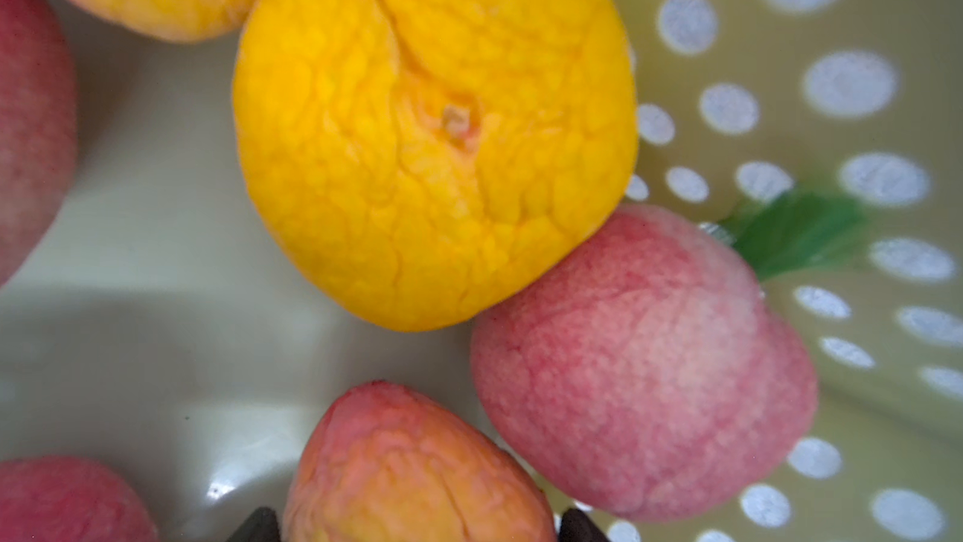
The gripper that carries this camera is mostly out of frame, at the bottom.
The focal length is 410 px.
Input: What is the separation between the fingertips and the orange-red peach located at <419, 476> (inches)? Return JSON.
Output: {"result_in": 0.9}
